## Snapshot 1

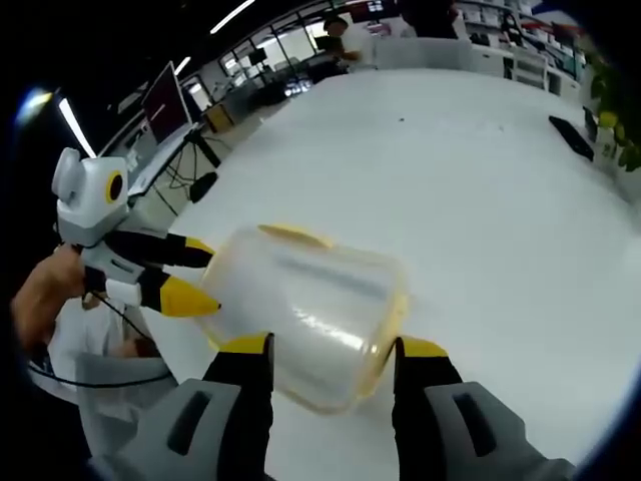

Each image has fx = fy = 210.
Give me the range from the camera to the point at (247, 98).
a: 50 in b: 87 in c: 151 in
c
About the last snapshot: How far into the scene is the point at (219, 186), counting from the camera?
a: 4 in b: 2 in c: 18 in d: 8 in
c
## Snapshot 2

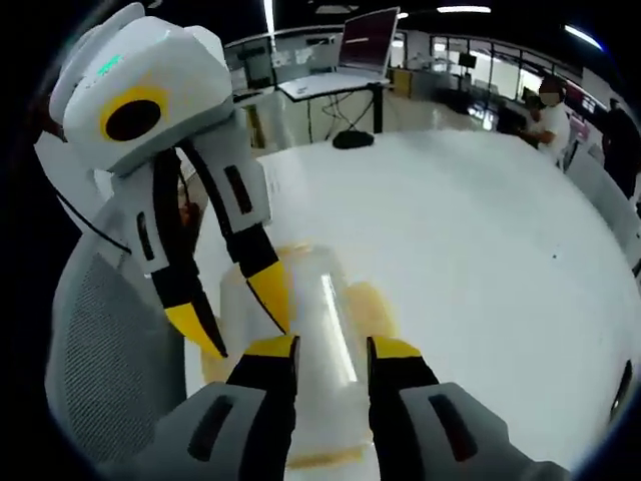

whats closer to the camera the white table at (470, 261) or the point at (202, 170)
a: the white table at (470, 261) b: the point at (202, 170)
b
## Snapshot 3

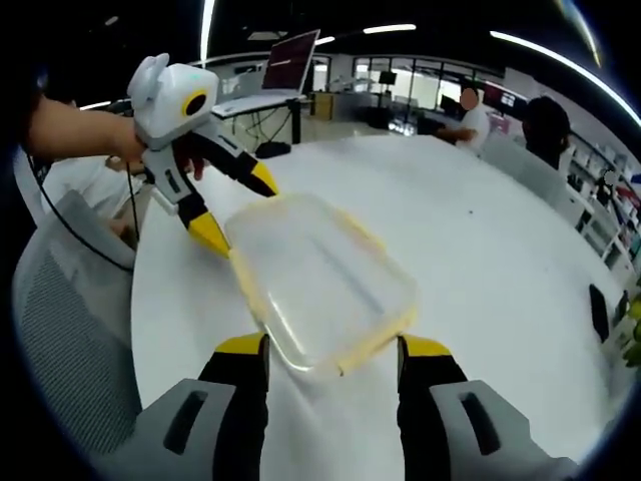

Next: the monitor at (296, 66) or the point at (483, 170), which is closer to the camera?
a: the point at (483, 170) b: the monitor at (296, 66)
b
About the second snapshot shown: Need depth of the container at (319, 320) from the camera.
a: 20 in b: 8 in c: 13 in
b
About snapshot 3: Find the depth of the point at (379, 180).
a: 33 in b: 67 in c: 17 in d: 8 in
c
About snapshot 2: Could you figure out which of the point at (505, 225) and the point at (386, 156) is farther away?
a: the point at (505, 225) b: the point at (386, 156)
b
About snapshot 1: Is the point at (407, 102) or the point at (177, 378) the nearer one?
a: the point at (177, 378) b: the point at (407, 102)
a
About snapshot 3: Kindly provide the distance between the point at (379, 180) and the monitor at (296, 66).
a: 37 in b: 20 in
b
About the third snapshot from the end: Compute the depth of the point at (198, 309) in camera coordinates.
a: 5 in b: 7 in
a
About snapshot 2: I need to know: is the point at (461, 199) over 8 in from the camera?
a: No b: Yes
b
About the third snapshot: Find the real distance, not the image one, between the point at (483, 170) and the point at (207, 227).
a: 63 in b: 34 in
b
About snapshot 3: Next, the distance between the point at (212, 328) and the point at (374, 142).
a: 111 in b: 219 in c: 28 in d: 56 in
c
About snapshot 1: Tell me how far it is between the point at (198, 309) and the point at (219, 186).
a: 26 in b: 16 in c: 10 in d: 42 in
b
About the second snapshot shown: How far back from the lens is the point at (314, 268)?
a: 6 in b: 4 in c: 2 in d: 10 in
d
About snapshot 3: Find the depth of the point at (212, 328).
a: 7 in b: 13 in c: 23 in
a
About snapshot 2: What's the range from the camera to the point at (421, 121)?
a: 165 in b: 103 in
b
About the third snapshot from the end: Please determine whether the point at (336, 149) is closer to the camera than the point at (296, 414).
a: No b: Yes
a
